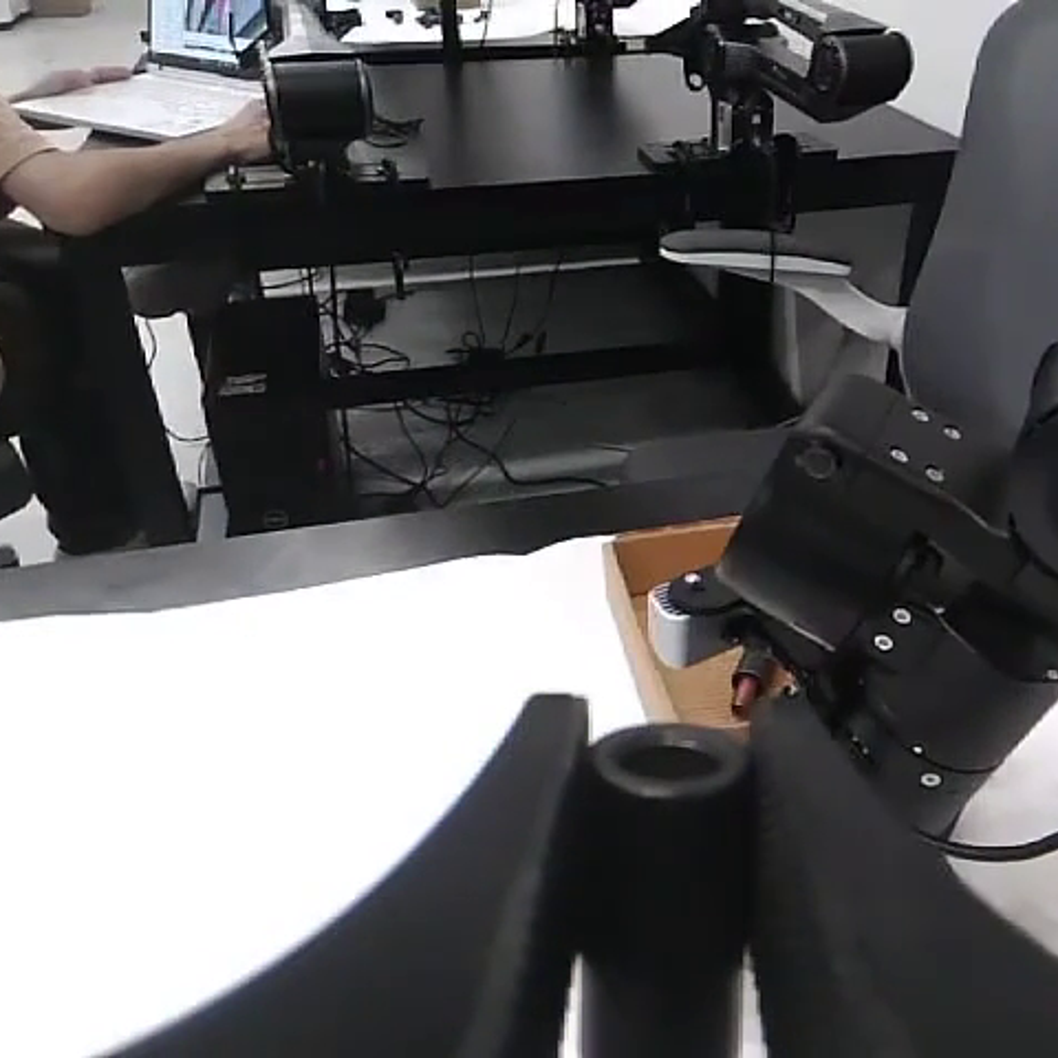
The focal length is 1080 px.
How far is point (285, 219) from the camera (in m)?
1.29
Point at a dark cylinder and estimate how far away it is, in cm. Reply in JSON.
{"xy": [666, 836], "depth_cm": 9.9}
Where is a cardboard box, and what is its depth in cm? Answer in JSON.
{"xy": [642, 560], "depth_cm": 60.8}
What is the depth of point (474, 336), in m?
2.53
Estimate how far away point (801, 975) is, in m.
0.09
